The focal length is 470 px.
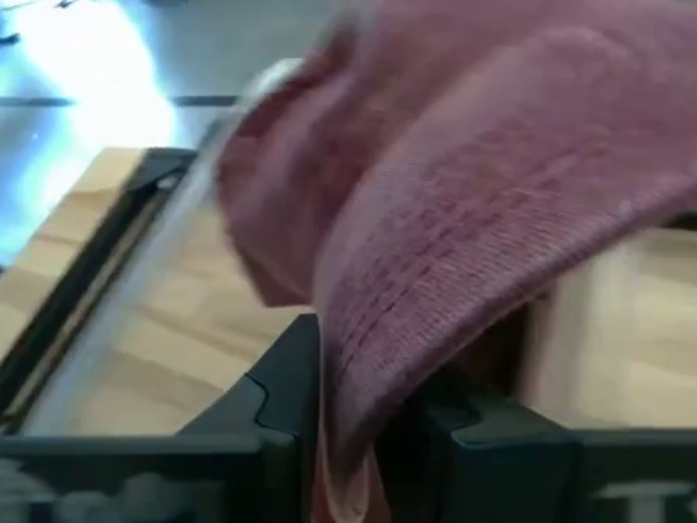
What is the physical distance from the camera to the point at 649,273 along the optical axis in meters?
0.304

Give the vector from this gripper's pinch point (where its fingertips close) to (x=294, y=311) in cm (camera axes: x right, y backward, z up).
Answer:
(-4.0, -23.3, -1.8)

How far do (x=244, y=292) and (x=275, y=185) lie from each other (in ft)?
0.810

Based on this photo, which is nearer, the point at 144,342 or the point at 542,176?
the point at 542,176

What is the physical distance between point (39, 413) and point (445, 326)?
38.9 centimetres

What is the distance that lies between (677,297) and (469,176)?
10.96 inches

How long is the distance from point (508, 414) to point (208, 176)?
1.428 ft

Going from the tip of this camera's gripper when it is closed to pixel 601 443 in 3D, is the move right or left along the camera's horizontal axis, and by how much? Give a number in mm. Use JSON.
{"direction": "right", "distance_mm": 19}

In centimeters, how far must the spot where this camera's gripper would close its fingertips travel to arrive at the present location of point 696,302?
26.6

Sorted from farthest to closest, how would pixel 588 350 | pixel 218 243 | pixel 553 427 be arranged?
pixel 218 243, pixel 588 350, pixel 553 427

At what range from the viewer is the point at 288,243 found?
0.448 feet

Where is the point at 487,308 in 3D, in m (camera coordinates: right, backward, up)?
(0.018, -0.066, -0.006)

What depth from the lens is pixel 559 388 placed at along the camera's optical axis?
0.910 ft

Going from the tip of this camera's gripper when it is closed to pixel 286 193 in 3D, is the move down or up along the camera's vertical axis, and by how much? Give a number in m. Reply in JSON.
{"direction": "up", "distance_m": 0.037}

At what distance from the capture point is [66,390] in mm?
351

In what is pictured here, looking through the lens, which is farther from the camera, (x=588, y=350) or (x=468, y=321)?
(x=588, y=350)

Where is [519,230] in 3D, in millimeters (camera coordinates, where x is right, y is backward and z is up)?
(23, -68, 4)

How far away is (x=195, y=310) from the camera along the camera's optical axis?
1.210ft

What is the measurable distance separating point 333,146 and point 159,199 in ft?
1.257

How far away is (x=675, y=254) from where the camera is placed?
0.307 m

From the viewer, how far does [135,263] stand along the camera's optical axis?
41.4cm

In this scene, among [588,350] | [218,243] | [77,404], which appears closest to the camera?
[588,350]

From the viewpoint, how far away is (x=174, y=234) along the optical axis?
1.387 feet

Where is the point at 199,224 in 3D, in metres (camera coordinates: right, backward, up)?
(-0.137, -0.422, 0.034)

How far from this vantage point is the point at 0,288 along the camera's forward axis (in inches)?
17.43

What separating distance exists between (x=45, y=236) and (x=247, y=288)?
0.880 ft
